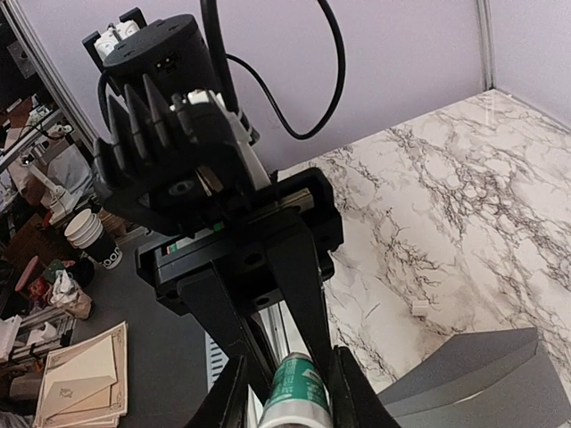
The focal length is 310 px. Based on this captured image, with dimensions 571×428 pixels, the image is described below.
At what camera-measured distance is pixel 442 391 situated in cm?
26.7

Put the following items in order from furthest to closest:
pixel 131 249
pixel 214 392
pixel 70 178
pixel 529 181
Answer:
pixel 70 178 → pixel 131 249 → pixel 529 181 → pixel 214 392

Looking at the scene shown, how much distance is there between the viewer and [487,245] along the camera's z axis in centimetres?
37.5

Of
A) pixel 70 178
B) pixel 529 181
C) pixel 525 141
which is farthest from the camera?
pixel 70 178

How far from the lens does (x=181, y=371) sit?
41.3 cm

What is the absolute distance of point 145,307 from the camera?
0.54 m

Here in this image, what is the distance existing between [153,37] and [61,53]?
600 mm

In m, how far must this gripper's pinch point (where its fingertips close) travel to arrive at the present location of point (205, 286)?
0.04

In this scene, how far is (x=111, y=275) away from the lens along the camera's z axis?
2.166ft

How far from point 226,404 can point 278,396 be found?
0.61 inches

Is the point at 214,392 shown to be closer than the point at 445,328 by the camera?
Yes

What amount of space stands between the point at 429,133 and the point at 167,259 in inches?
25.58

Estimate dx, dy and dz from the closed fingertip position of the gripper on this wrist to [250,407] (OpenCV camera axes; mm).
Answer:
(-37, 198, 245)

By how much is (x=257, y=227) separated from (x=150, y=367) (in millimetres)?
446

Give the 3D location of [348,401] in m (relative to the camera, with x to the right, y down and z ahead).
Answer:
(0.018, 0.049, 0.068)

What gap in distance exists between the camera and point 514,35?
51.5cm

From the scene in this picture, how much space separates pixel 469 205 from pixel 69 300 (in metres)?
0.79

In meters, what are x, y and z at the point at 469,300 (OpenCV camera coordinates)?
(0.246, 0.113, 0.332)

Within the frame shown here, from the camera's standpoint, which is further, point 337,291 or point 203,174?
point 337,291

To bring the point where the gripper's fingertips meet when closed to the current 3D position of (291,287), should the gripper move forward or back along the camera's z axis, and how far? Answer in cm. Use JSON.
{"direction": "forward", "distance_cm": 2.4}

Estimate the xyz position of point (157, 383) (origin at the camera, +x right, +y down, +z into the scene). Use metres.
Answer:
(-0.190, 0.270, 0.407)

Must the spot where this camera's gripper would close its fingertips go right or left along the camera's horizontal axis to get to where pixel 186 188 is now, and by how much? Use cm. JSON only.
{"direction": "left", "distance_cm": 2.5}

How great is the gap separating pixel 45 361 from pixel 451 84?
126.4 cm

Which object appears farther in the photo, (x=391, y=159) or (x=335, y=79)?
(x=335, y=79)

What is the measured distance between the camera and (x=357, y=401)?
0.212 feet

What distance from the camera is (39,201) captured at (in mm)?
1114

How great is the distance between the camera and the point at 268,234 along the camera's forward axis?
124 mm
